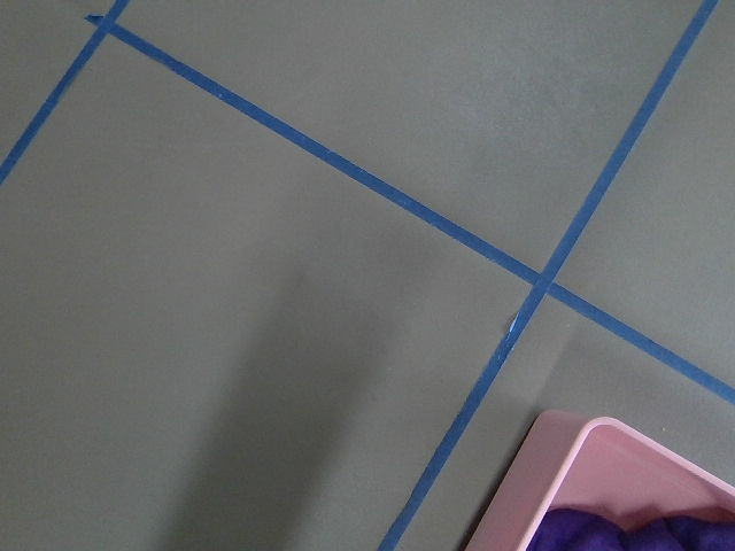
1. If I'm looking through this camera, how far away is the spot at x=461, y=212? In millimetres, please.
404 millimetres
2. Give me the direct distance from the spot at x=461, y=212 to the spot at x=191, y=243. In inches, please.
8 inches
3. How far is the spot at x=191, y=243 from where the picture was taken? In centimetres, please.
41 centimetres
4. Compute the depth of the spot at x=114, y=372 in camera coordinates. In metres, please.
0.40 metres
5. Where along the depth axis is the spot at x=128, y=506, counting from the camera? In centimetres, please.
39 centimetres
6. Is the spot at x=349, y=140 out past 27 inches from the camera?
Nope
